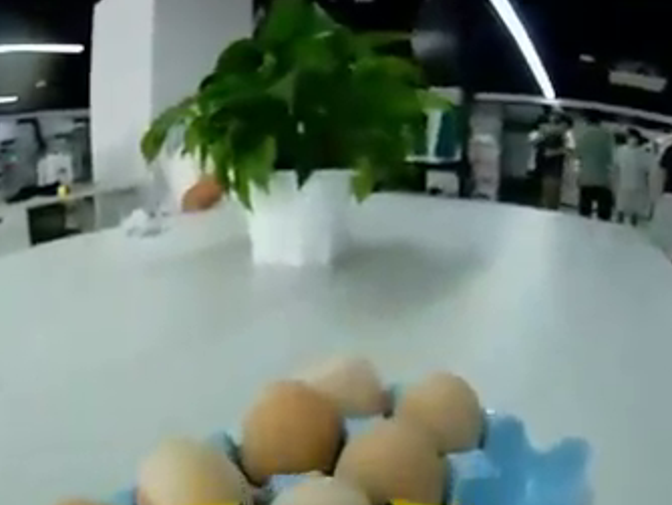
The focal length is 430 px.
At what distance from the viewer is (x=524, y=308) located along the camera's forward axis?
431 mm

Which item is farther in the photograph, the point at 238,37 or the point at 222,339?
the point at 238,37

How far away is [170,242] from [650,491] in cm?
76.8

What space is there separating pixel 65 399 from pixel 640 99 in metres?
6.908

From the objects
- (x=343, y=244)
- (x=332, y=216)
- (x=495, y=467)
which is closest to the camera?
(x=495, y=467)

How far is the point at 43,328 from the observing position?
0.346m

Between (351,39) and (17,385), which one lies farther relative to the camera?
(351,39)

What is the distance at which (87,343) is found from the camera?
0.322 meters

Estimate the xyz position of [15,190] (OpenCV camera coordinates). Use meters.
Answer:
(-2.123, -0.497, 2.255)

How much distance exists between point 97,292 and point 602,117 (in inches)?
260.94

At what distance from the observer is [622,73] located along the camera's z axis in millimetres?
4804

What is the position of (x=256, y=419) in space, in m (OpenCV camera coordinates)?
(-0.031, 0.064, 0.154)

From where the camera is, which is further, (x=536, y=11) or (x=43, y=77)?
(x=43, y=77)

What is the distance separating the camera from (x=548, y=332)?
0.363 m

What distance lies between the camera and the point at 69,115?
16.194 ft

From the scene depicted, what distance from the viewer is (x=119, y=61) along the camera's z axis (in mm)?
2913

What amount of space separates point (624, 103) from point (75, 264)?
671.8 cm

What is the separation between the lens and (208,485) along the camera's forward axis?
11.4 centimetres

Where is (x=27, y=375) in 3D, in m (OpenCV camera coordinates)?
(-0.240, 0.088, 0.258)

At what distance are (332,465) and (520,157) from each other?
665.8 cm

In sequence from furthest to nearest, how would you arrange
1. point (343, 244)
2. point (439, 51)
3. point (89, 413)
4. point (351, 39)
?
point (439, 51) → point (343, 244) → point (351, 39) → point (89, 413)

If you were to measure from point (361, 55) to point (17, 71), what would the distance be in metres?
5.752

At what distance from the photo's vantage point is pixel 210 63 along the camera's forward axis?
3.126 meters
